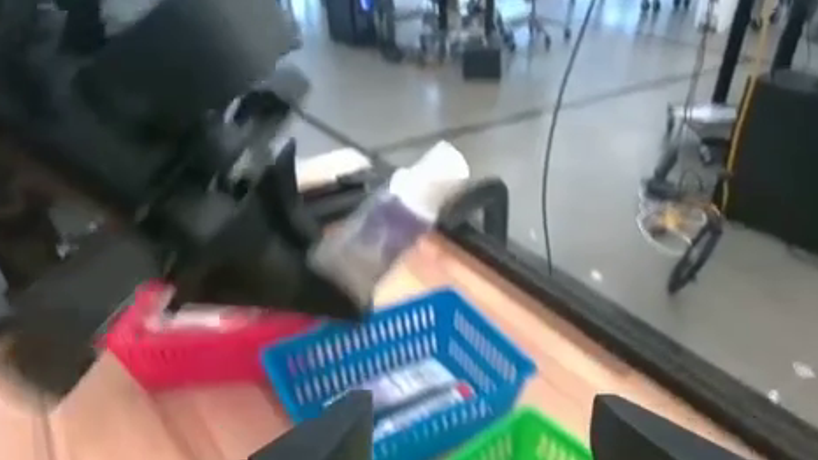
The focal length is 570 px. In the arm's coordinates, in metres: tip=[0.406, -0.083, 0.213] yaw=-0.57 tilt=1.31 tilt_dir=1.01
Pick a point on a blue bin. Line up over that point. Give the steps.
Blue bin: pixel (341, 355)
Where the gripper would land: below the picture
Gap right in the picture: about -0.086 m
Gap up in the picture: about 0.238 m
Picture right, in the arm's axes = (cos(yaw), sin(yaw)) = (cos(-0.57), sin(-0.57)) = (0.842, -0.540)
Picture up, in the arm's axes = (-sin(yaw), cos(yaw)) = (0.540, 0.842)
Move = gap right * picture right + gap up * picture up = -0.086 * (0.842, -0.540) + 0.238 * (0.540, 0.842) = (0.056, 0.247) m
New position = tip + move = (0.406, -0.083) + (0.056, 0.247) = (0.462, 0.164) m
Distance to move = sqrt(0.056^2 + 0.247^2) = 0.253 m
Already lined up (within 0.02 m)? 0.253 >= 0.02, so no
